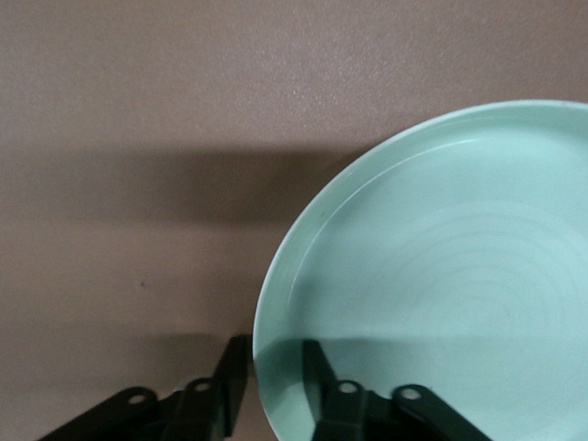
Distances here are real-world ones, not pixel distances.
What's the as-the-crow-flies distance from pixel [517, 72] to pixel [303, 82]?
Close to 75 mm.
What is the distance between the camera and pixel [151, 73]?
Approximately 127 mm.
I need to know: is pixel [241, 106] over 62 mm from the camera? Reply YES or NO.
YES
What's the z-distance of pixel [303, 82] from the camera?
The depth is 126 mm.
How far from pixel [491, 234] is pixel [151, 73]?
The distance is about 139 mm.
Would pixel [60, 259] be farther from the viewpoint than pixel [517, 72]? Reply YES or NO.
YES
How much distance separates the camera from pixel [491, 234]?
That's 135 mm.
